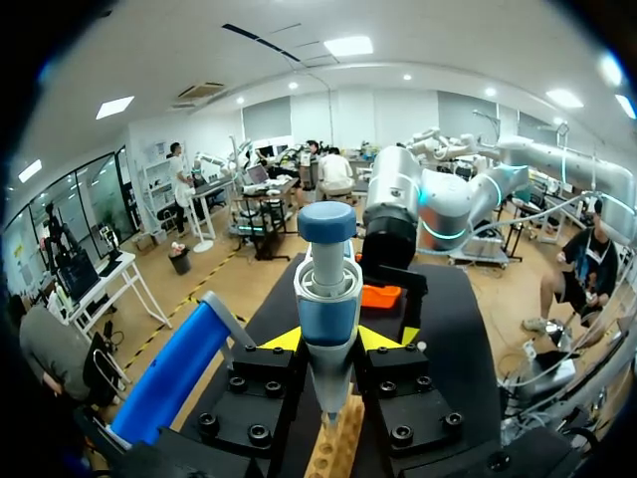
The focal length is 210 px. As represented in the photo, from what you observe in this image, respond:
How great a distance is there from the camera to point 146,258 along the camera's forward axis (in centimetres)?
255.5

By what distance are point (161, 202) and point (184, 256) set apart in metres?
2.177

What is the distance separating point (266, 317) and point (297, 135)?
217.35 inches

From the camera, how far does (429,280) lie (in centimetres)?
67.7

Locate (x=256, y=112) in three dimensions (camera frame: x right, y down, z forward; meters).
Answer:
(-2.069, -3.923, 4.845)

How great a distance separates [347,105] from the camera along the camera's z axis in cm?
412.1

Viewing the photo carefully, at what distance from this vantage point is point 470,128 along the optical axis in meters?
3.699

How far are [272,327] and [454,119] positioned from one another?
5.615 m

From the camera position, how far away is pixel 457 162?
3.608 metres

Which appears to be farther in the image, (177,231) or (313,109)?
(313,109)

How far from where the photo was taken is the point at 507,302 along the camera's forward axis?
1380 millimetres

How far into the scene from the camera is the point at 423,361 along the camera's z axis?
74mm

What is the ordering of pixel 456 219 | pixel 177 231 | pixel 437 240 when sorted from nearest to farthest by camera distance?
pixel 456 219
pixel 437 240
pixel 177 231

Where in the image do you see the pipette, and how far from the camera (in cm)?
(328,290), 8.0 cm

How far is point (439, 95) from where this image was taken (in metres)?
3.520

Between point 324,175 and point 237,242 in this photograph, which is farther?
point 324,175

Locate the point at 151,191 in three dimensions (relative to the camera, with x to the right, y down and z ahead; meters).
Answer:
(-3.448, -1.127, 2.923)

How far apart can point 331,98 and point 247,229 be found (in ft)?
13.261
